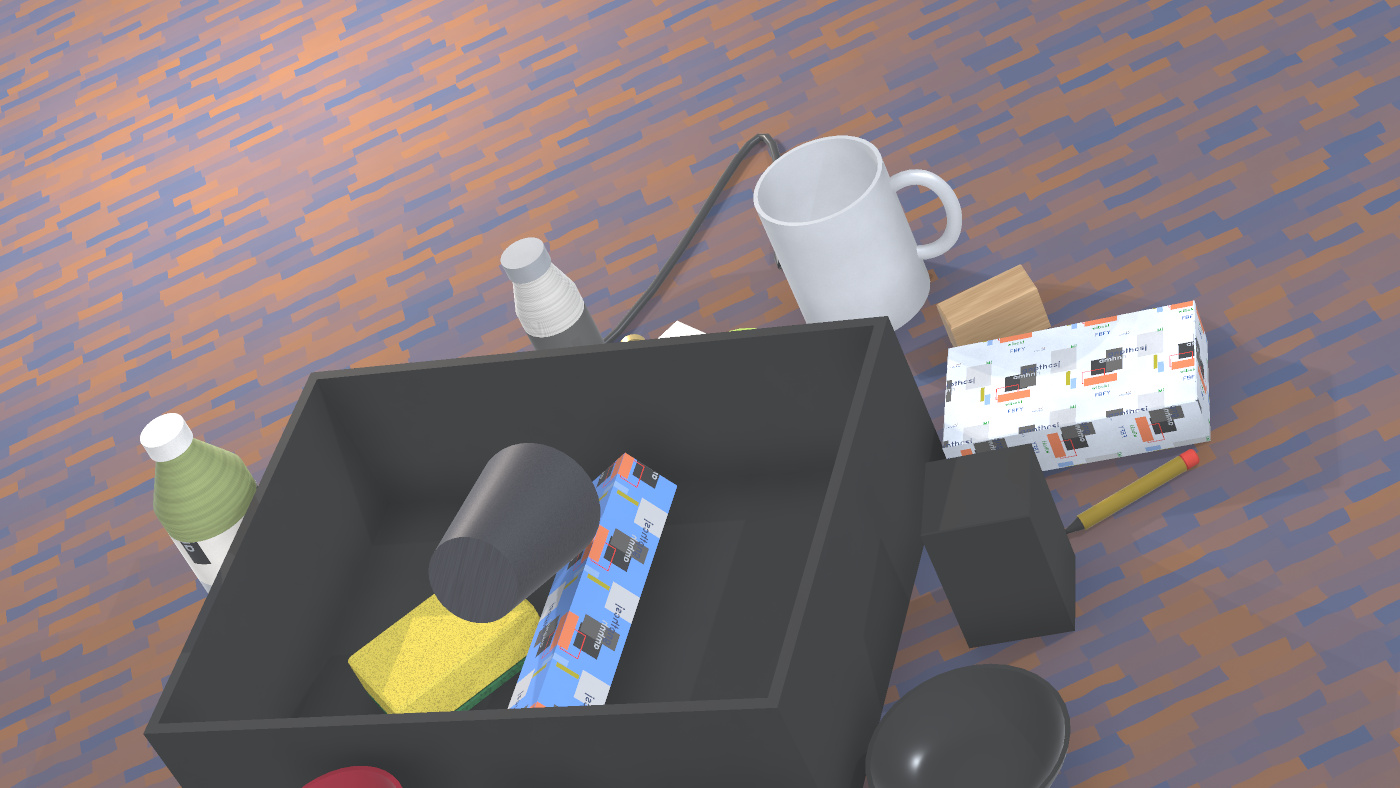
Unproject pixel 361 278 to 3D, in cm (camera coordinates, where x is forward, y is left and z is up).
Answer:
(218.9, 25.1, 8.6)

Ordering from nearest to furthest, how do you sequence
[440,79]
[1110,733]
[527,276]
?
[1110,733]
[527,276]
[440,79]

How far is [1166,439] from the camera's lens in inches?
69.20

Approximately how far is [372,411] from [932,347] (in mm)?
365

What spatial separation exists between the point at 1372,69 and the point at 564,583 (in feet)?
2.108

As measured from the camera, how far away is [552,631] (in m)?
1.757

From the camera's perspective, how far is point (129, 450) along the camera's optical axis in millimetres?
2134

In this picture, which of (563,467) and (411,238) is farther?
(411,238)

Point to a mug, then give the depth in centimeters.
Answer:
[853, 241], 188.1 centimeters

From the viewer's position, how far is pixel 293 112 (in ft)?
7.853

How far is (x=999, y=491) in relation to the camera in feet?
5.396

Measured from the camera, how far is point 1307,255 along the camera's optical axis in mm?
1844

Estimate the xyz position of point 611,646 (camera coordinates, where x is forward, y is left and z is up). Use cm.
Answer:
(175.6, 5.3, -15.0)

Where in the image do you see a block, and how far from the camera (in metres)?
[994,309], 1.858 metres

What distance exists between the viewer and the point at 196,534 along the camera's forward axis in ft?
6.084

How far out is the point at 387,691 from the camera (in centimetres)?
179.1

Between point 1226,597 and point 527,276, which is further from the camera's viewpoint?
point 527,276

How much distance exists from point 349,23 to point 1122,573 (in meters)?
1.020

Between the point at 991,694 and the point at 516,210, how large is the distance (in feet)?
2.239
